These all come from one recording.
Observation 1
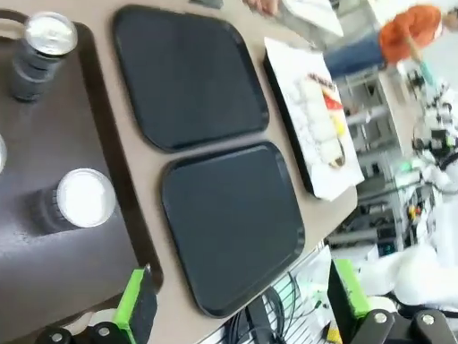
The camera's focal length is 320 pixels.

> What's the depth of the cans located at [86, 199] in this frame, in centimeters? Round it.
26 cm.
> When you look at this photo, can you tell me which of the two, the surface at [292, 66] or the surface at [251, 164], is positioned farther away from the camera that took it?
The surface at [292, 66].
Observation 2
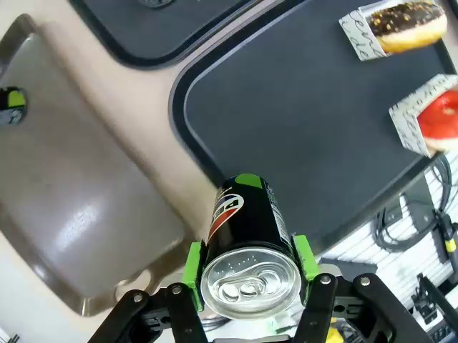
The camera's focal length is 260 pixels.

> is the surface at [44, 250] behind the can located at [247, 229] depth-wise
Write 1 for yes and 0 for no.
1
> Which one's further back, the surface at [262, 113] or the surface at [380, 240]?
The surface at [380, 240].
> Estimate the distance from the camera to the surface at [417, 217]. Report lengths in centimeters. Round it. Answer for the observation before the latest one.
223 cm.
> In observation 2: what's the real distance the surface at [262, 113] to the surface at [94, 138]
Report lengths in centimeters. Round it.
19 cm.
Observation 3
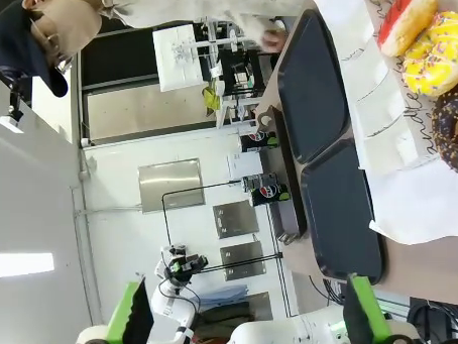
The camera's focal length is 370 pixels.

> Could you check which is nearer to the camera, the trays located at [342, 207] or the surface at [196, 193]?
The trays located at [342, 207].
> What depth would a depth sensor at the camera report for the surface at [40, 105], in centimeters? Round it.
325 cm.
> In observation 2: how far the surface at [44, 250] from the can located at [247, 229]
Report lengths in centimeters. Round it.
37 cm.
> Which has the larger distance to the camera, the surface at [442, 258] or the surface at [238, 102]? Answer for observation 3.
The surface at [238, 102].
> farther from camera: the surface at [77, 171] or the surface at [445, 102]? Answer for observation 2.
The surface at [77, 171].
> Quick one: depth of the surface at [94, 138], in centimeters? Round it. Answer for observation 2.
27 cm.
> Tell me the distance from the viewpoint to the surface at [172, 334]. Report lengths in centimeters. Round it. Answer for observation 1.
42 cm.
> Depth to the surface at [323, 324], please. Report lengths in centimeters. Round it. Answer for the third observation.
102 cm.
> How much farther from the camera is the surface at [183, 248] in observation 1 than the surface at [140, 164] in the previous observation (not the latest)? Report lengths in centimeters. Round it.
18 cm.
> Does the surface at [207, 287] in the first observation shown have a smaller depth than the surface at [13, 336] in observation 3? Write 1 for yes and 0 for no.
1
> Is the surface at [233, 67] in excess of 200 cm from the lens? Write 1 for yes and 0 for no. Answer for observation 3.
1
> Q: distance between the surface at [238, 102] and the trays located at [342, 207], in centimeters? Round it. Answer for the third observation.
252 cm.
